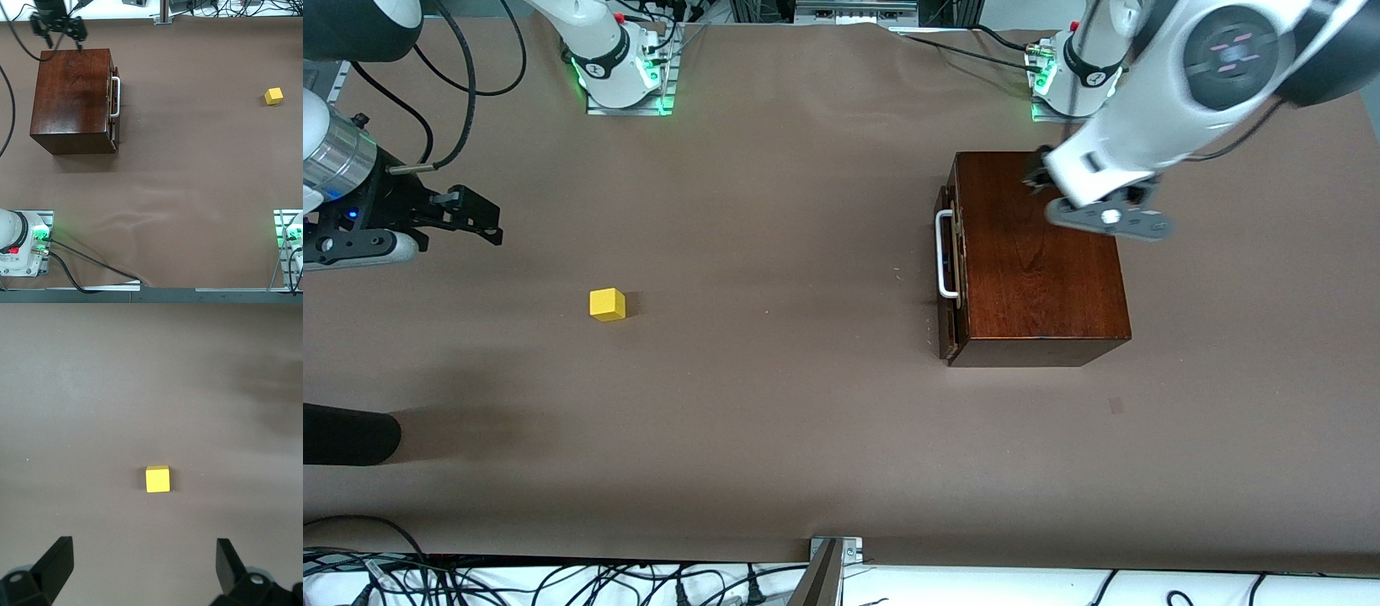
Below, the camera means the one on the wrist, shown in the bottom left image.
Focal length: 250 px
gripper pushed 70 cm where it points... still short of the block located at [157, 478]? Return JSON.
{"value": false}
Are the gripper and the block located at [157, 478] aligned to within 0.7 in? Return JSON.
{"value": false}
